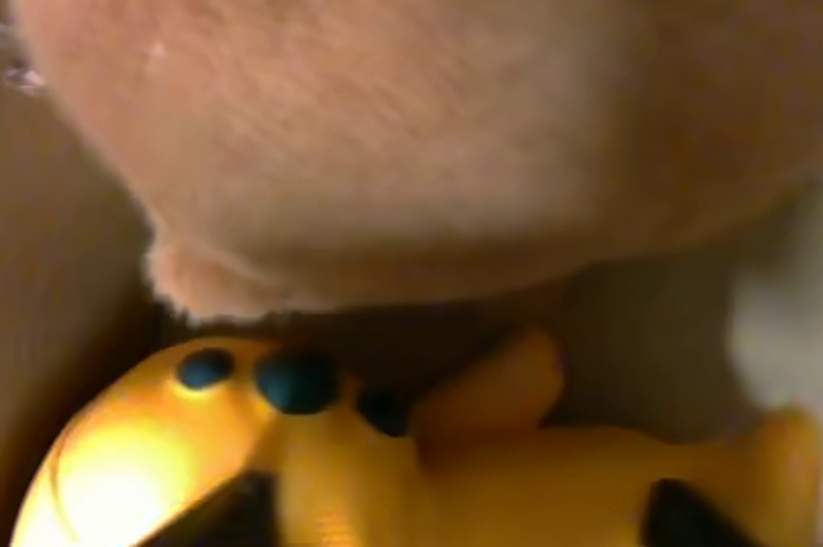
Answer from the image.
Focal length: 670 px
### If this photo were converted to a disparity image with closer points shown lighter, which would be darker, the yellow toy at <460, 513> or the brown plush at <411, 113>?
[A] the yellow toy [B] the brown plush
[A] the yellow toy

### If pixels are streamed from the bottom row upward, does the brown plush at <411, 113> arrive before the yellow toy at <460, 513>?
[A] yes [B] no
[B] no

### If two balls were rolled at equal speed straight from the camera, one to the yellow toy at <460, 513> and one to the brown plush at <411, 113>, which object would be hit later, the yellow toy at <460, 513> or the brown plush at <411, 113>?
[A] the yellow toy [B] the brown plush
[A] the yellow toy

